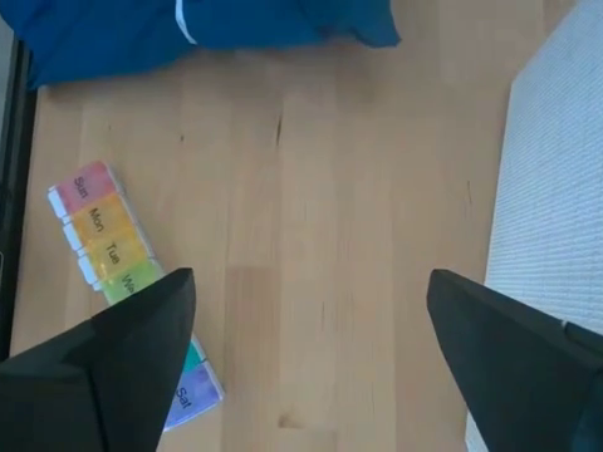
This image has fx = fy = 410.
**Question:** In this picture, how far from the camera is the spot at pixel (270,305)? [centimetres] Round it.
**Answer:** 34cm

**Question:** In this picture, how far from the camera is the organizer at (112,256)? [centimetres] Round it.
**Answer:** 32cm

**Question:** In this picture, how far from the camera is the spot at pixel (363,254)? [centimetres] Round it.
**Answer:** 35cm

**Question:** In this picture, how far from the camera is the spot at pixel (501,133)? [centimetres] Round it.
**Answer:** 37cm

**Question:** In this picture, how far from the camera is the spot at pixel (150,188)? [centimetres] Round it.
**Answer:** 36cm

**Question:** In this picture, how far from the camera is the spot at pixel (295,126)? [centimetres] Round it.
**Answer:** 37cm

